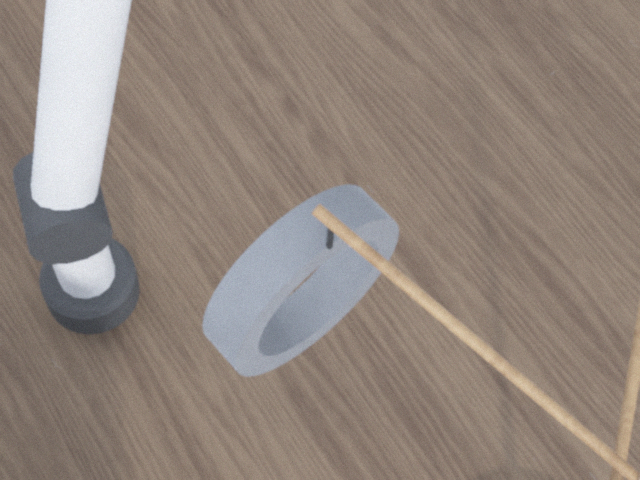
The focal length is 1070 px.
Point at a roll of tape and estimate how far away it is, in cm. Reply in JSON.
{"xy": [284, 270], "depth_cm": 46.1}
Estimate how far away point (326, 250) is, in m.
0.466
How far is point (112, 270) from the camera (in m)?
0.753
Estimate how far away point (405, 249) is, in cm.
82.0
